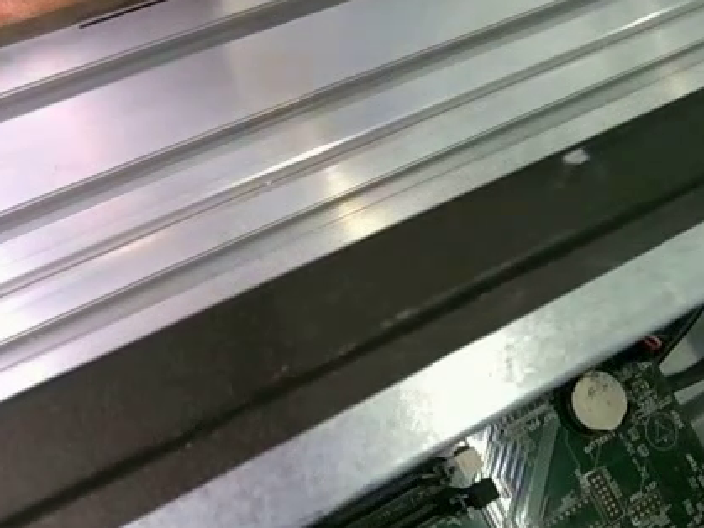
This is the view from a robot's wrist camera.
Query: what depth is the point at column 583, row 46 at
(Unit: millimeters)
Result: 280 millimeters
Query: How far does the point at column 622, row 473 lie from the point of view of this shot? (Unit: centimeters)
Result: 21.6 centimeters
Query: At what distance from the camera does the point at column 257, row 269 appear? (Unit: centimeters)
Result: 23.0 centimeters
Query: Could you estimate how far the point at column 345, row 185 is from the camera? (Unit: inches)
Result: 9.6 inches
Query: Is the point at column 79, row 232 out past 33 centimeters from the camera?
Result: no
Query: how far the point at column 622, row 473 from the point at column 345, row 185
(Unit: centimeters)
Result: 13.7 centimeters
